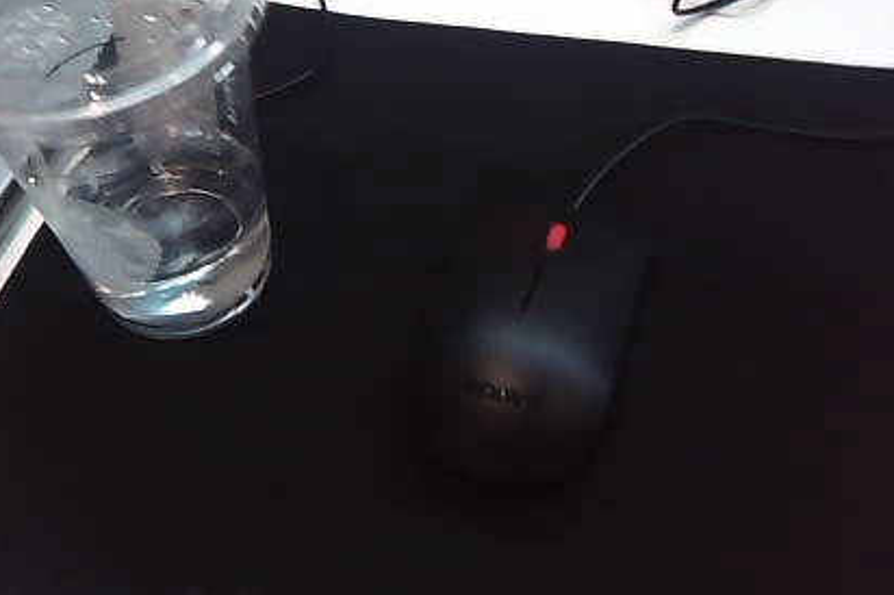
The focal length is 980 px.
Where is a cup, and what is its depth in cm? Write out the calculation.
Location: (90, 33)
Endpoints: (28, 192), (264, 4)
Size in pixels = sqrt((264 - 28)**2 + (192 - 4)**2) = 302 px
Actual size ~ 8.4 cm
Depth = focal length * actual size / size in pixels = 980 * 8.4 / 302 = 27.3 cm
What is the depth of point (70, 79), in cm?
25.7
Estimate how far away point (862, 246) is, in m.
0.334
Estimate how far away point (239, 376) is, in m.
0.331
